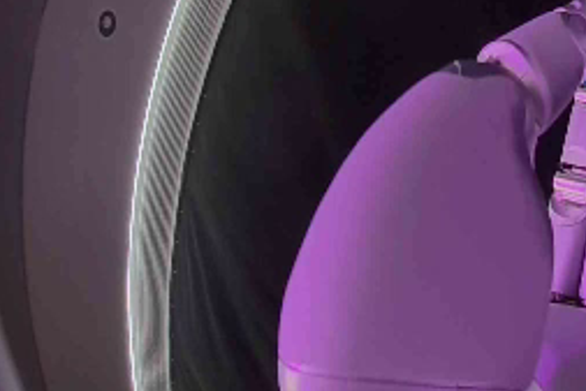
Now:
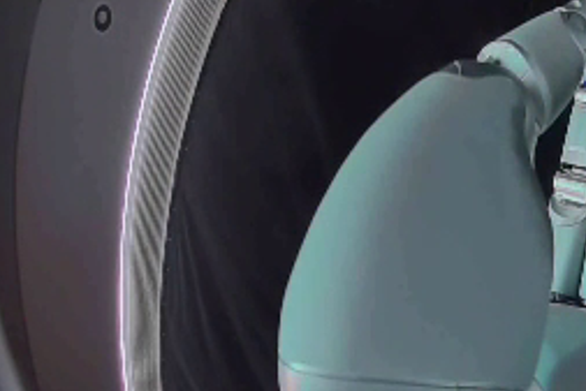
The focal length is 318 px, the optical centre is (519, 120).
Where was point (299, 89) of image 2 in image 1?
[304, 88]
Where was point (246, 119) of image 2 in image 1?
[251, 119]
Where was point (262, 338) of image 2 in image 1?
[269, 337]
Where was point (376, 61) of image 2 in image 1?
[380, 59]
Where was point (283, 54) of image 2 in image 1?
[287, 53]
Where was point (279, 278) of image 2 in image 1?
[284, 277]
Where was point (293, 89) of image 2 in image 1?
[297, 88]
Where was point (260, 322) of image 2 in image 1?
[266, 321]
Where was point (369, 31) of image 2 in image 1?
[373, 29]
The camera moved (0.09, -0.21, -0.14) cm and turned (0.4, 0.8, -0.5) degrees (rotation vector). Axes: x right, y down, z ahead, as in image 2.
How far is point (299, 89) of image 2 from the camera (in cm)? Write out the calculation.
Match in image 1: (304, 88)
Lens distortion: too large to triangulate
Depth ≈ 72.2 cm
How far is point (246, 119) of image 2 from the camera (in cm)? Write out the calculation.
Match in image 1: (251, 119)
Lens distortion: too large to triangulate
Depth ≈ 78.0 cm
